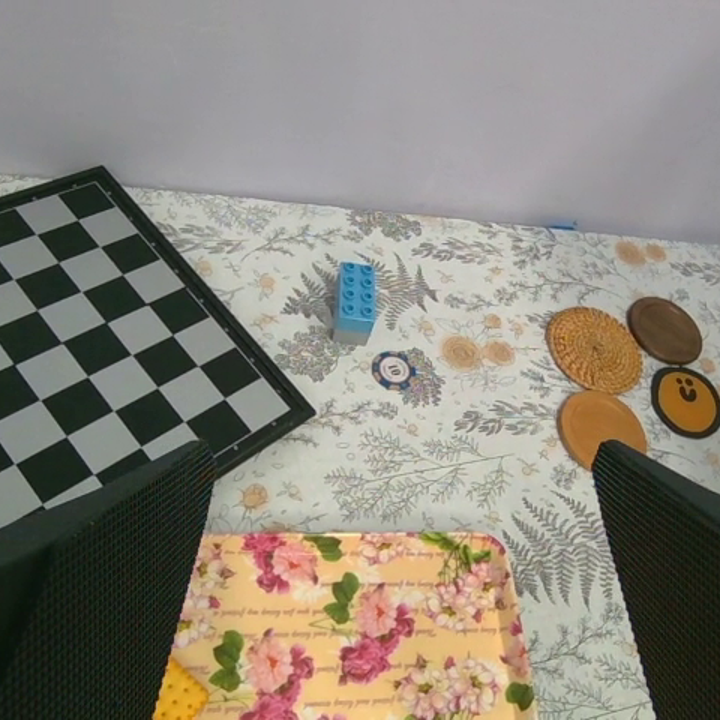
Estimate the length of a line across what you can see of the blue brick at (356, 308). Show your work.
True span ≈ 7.3 cm
Edge pixels: (356, 263), (356, 342)
Span in the image = 342 - 263 = 79 px
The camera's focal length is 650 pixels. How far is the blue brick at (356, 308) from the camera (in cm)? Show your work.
Depth = focal length × true span / span in the image = 650 × 7.3 / 79 = 60.1 cm
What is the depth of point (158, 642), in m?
0.12
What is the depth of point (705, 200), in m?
0.77
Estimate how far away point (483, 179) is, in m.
0.69
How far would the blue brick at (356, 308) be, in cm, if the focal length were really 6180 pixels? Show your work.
Depth = focal length × true span / span in the image = 6180 × 7.3 / 79 = 571.1 cm
